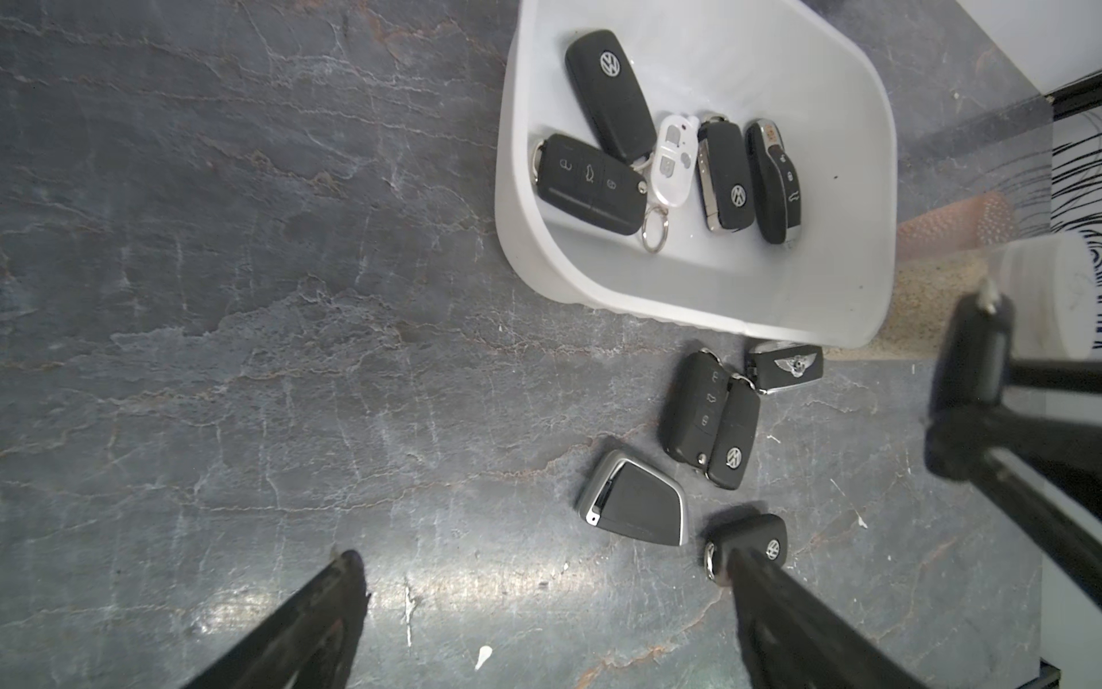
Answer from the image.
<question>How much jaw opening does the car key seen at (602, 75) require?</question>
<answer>1.4 inches</answer>
